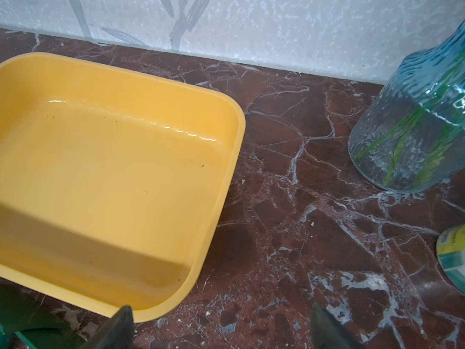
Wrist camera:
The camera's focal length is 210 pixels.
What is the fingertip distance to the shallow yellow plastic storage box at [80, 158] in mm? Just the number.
311

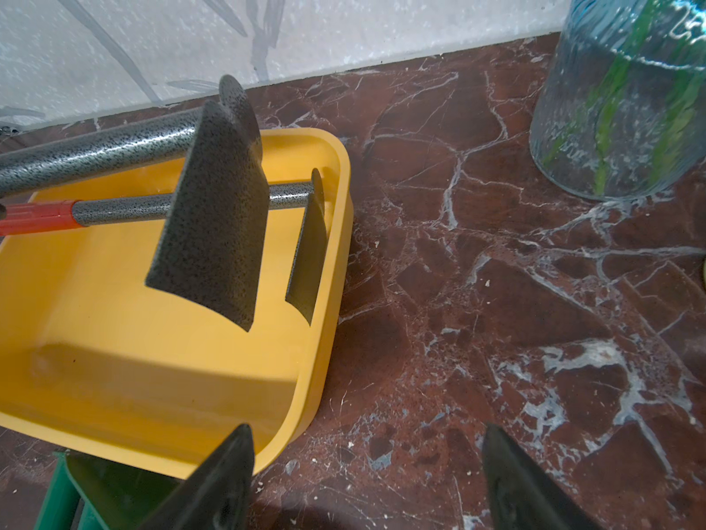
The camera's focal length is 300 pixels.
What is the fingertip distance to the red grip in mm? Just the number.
369

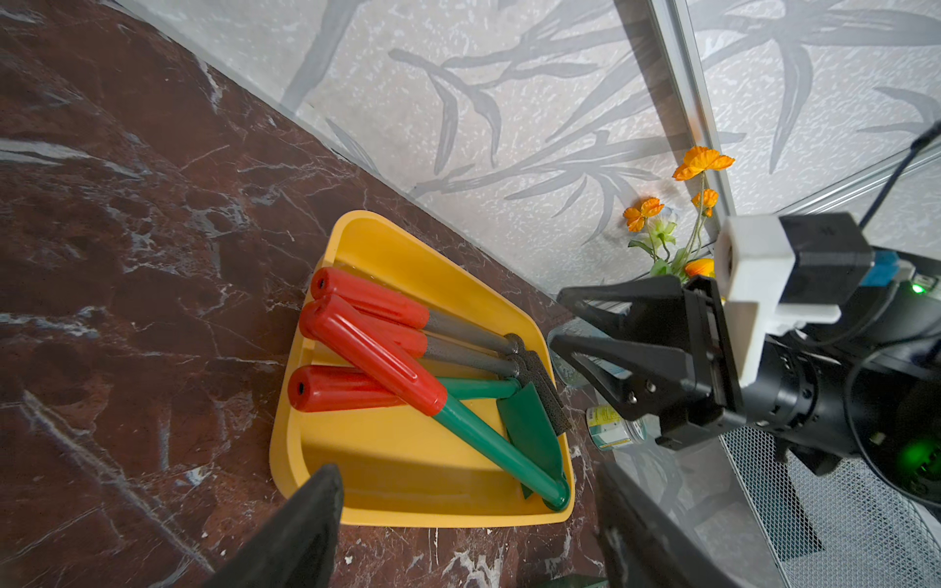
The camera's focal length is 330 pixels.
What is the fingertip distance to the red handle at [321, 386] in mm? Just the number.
130

